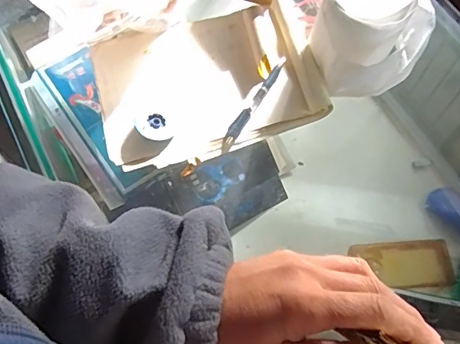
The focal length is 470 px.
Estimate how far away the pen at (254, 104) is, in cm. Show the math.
Edges: (284, 57), (221, 151)
Real size across the line of sight ≈ 14.0 cm
Size in pixels = sqrt((284 - 221)^2 + (151 - 57)^2) = 113 px
Depth = focal length * real size / size in pixels = 470 * 14.0 / 113 = 58.2 cm
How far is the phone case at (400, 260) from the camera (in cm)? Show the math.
Edges: (347, 255), (447, 249)
Real size across the line of sight ≈ 16.0 cm
Size in pixels = sqrt((447 - 347)^2 + (255 - 249)^2) = 100 px
Depth = focal length * real size / size in pixels = 470 * 16.0 / 100 = 75.2 cm
